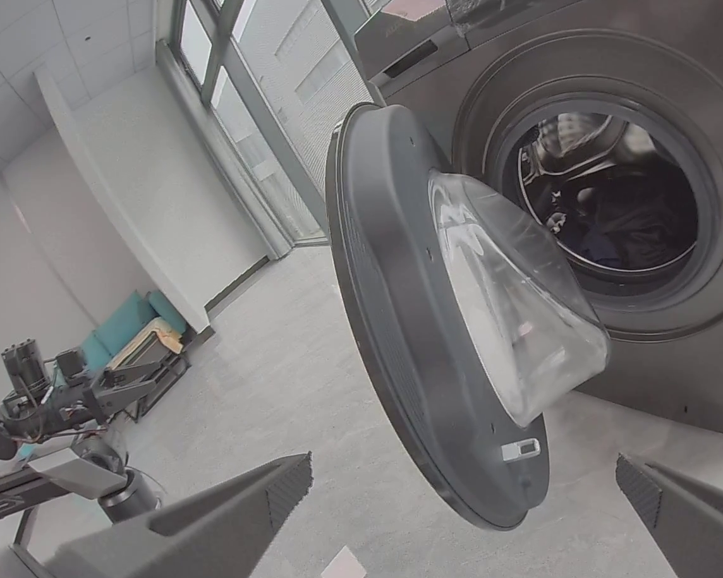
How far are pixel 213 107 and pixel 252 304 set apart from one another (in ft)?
7.166

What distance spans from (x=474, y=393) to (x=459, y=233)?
12.1cm

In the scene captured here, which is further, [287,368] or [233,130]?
[233,130]

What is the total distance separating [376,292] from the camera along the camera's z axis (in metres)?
0.173

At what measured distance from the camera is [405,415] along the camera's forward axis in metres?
0.158

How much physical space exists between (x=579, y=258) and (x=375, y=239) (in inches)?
18.71

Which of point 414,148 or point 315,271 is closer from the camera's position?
point 414,148

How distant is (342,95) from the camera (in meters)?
1.727

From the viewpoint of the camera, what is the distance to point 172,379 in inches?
98.91

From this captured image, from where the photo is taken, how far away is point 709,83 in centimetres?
14.9

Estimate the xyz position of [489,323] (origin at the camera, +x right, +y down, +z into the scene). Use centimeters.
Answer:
(9.1, 2.5, 22.3)

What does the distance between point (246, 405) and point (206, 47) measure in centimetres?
304.6

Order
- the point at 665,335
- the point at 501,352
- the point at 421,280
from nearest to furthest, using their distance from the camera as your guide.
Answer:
the point at 421,280 < the point at 501,352 < the point at 665,335

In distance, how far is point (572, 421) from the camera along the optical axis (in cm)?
58.0

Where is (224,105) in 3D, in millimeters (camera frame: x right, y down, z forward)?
(-1474, -1815, 3101)

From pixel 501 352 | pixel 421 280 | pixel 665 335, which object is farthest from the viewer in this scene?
pixel 665 335

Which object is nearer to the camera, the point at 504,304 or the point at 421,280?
the point at 421,280

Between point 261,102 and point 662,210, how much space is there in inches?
106.39

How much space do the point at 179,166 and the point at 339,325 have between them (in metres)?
2.977

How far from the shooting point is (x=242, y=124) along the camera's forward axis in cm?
312.9

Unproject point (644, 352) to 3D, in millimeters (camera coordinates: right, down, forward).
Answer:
(445, 107, 393)

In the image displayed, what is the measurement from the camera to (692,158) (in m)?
0.202

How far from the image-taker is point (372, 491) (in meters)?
0.765
